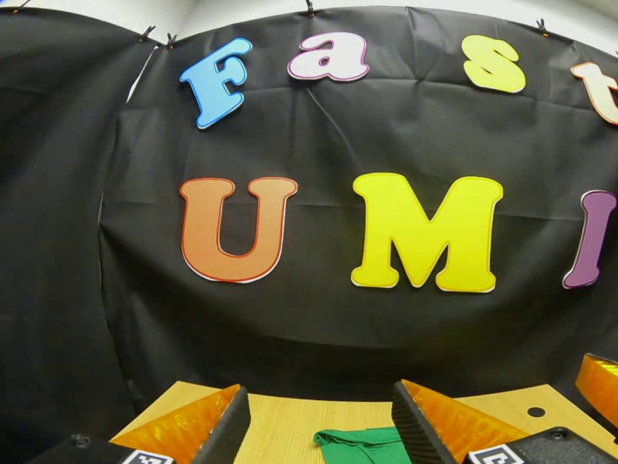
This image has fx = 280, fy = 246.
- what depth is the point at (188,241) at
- About 61.7 cm
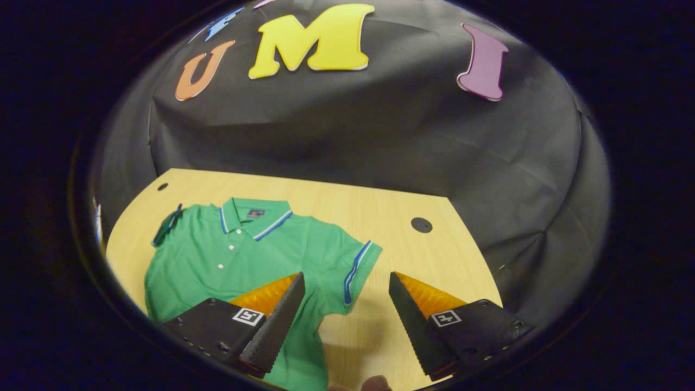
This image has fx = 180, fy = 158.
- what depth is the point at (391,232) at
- About 33.9 cm
